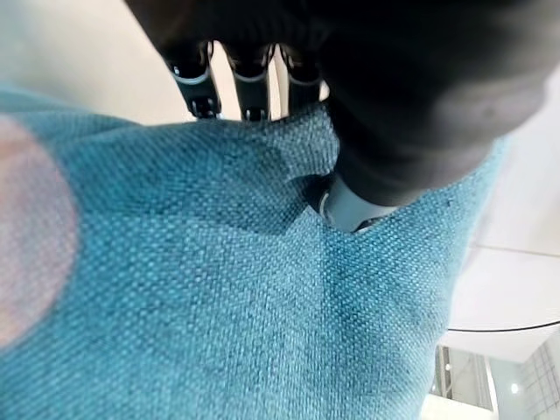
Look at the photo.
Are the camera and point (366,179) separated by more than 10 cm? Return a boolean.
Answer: false
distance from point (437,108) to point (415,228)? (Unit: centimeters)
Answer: 9.2
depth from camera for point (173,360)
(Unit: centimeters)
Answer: 10.0
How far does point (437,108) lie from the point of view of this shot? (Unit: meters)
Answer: 0.048
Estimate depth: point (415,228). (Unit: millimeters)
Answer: 130
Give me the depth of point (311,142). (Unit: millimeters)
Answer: 119
